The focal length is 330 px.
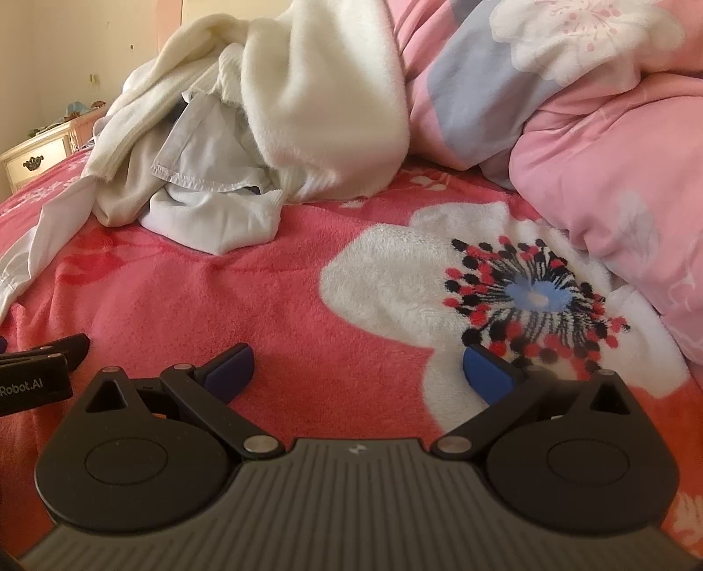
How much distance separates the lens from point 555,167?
0.19 m

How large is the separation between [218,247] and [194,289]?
0.116 ft

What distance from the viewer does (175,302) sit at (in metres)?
0.15

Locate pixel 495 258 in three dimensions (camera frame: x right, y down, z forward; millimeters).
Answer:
(87, -18, 194)

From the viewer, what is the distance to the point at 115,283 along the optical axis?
16.7 centimetres

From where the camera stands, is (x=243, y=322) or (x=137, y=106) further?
(x=137, y=106)

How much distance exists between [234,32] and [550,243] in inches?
14.47

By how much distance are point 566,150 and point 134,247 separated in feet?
1.06

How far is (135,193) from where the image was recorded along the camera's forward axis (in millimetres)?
214

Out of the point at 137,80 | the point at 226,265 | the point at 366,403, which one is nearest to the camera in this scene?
the point at 366,403

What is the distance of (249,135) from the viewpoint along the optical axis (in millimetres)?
261

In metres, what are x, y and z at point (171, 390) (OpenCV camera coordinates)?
(-0.050, 0.028, 0.074)

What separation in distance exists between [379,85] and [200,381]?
28.4cm

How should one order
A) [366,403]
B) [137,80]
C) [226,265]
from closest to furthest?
[366,403], [226,265], [137,80]

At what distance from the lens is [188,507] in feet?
0.13

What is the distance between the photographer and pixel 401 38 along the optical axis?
0.814ft

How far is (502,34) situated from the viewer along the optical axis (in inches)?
6.48

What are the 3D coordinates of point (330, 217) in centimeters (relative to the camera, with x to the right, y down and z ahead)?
(-1.9, -4.7, 21.8)

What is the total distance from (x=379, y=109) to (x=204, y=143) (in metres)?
0.15

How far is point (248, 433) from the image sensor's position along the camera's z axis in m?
0.06

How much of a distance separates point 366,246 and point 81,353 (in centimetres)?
17.6
